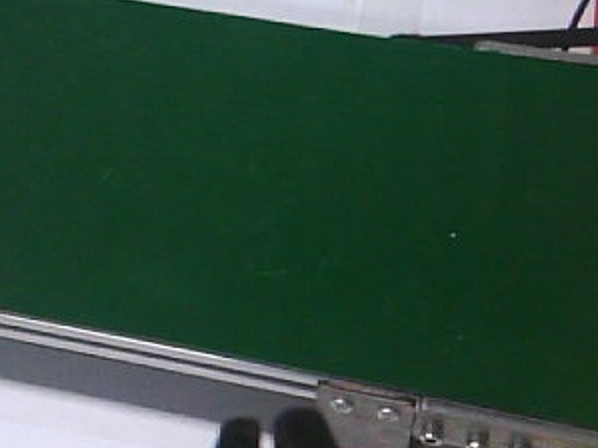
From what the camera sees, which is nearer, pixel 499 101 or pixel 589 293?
pixel 589 293

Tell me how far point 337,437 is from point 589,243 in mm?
112

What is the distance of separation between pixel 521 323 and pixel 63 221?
16.5cm

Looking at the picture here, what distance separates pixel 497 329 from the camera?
1.090ft

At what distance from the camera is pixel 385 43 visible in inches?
15.52

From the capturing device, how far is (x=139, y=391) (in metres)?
0.395

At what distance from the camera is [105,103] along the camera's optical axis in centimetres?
38.2

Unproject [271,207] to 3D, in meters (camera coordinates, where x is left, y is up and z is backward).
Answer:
(0.010, 0.006, -0.357)

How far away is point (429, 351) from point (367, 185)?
6.8 cm

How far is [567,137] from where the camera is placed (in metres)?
0.370

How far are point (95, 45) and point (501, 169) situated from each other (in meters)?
0.168

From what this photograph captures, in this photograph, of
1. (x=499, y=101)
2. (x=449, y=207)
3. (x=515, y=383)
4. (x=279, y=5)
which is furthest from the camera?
(x=279, y=5)

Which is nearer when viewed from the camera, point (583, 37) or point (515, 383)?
point (515, 383)

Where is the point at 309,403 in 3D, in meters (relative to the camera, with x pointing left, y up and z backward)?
(-0.004, -0.064, -0.353)

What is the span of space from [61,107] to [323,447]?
0.303 meters

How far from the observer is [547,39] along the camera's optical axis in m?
0.405

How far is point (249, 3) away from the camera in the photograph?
501 millimetres

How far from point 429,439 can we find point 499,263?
2.59 inches

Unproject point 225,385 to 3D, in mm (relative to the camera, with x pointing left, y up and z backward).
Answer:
(26, -56, -339)

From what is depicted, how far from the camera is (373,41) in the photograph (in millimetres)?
395

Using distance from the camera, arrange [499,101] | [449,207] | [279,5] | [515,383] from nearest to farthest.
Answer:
[515,383], [449,207], [499,101], [279,5]

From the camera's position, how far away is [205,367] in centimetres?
33.3

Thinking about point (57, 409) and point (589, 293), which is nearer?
point (589, 293)
